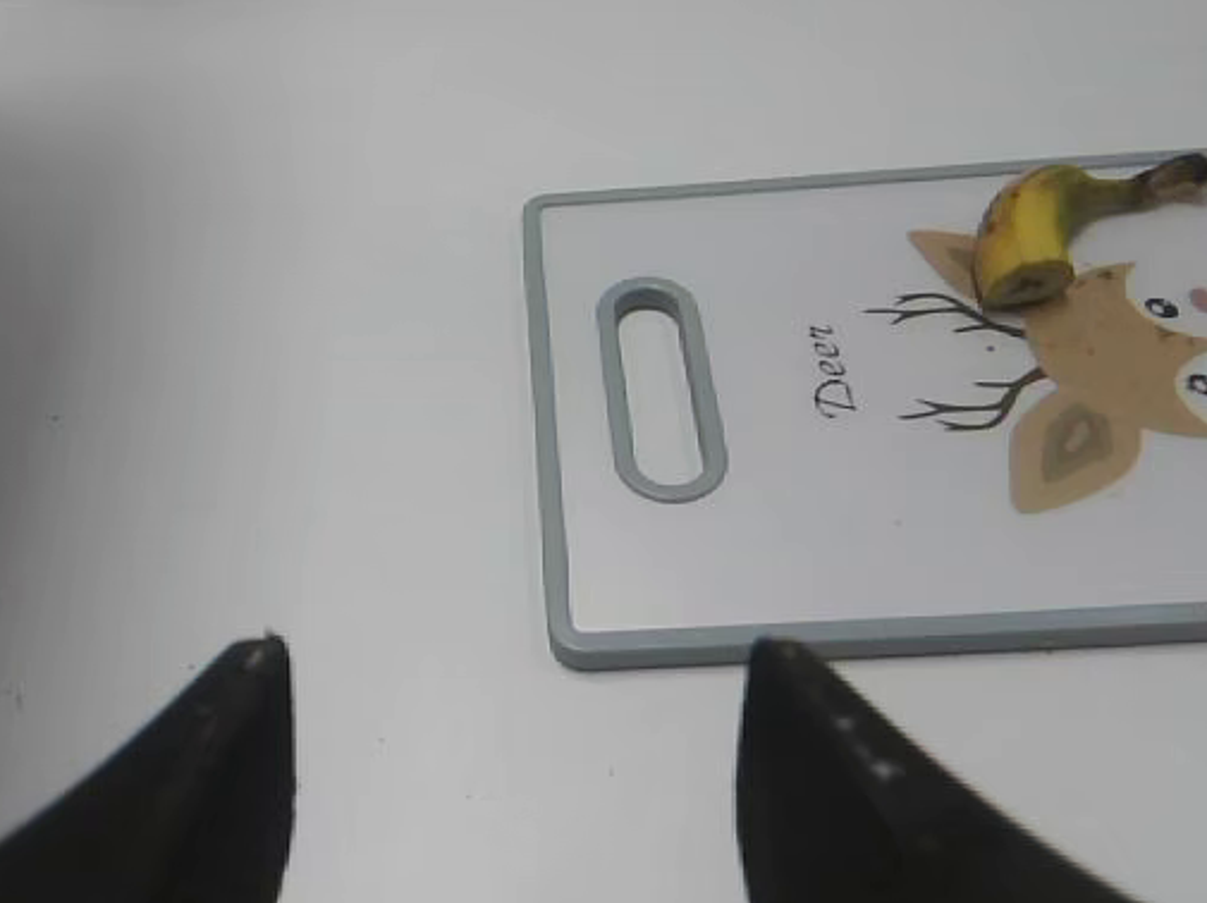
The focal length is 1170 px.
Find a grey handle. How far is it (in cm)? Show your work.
Pixel: (646, 295)
Edges: (608, 398), (709, 382)
Span in the image = √((709 − 608)² + (398 − 382)²) = 102 px
Real span ≈ 3.9 cm
Distance = focal length × real span ÷ span in the image = 1170 × 3.9 ÷ 102 = 44.7 cm
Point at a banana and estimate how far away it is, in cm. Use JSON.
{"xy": [1028, 225], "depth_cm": 44.6}
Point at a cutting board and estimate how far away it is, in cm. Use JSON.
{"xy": [859, 464], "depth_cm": 41.4}
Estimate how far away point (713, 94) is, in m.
0.566
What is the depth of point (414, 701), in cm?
37.4
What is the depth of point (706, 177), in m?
0.527
